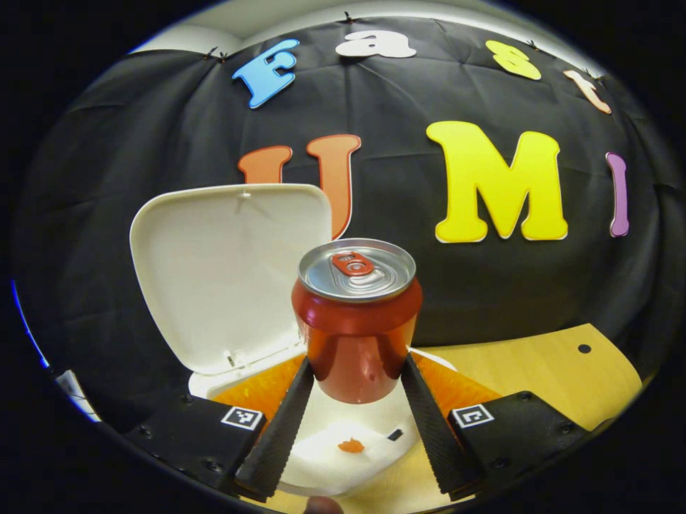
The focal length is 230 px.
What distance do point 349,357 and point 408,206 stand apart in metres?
0.404

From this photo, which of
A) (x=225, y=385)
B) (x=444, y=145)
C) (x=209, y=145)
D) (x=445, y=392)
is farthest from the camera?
(x=209, y=145)

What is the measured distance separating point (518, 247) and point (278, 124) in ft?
2.165

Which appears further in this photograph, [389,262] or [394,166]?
[394,166]

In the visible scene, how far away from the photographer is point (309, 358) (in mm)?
116

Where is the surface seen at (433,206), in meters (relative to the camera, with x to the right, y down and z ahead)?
(0.181, -0.118, 0.427)

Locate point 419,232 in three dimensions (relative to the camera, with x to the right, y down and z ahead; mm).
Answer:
(154, -58, 444)

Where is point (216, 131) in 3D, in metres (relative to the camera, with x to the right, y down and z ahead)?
(-0.377, -0.415, 0.498)

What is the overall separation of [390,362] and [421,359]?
0.103 feet

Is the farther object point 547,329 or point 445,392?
point 547,329

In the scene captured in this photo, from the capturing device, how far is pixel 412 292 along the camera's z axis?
92 millimetres

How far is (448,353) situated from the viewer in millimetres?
493

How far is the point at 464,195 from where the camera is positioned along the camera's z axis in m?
0.405

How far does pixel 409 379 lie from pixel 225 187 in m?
0.194

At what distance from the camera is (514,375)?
346 mm

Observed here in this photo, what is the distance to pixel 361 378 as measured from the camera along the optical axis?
0.103 m

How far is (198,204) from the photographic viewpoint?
140 mm

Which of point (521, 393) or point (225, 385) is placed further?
point (225, 385)

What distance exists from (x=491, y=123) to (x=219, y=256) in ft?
1.920

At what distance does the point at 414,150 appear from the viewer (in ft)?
1.349

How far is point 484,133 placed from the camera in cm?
36.3

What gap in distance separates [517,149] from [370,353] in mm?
559

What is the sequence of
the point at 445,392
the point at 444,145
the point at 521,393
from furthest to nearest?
the point at 444,145
the point at 445,392
the point at 521,393
